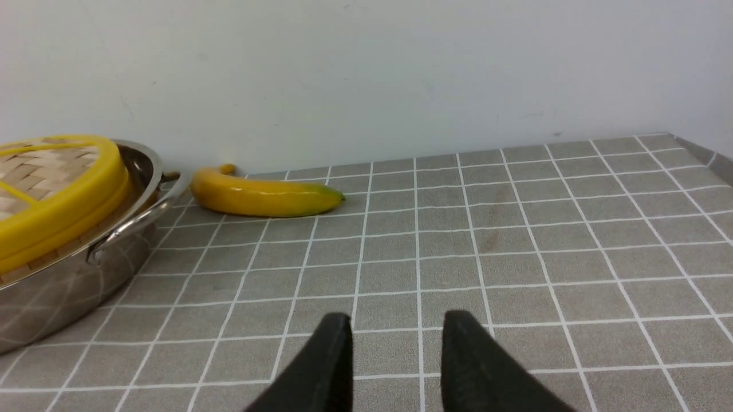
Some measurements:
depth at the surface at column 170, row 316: 37.1 centimetres.
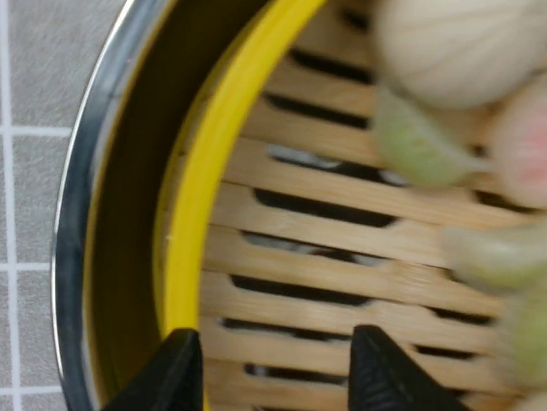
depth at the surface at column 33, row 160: 17.0 centimetres.
